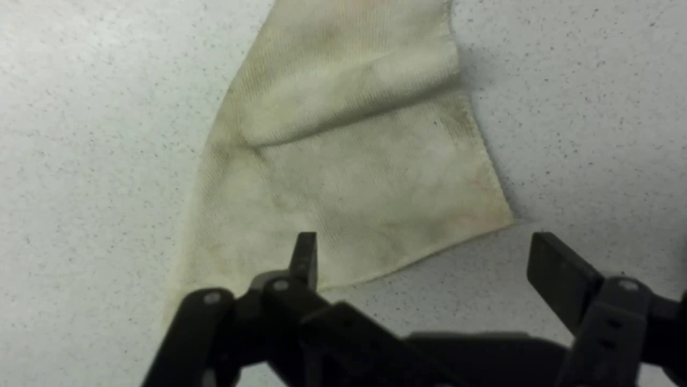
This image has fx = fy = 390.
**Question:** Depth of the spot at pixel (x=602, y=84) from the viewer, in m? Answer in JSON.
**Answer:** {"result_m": 0.250}

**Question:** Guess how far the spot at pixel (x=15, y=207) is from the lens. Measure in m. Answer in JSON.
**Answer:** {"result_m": 0.292}

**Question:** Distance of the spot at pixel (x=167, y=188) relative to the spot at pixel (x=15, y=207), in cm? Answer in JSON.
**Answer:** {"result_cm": 11.8}

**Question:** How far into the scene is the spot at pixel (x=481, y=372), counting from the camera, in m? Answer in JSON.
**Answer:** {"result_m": 0.085}

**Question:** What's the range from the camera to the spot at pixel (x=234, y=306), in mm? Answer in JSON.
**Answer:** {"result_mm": 110}

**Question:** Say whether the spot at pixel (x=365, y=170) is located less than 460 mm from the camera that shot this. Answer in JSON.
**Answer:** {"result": true}

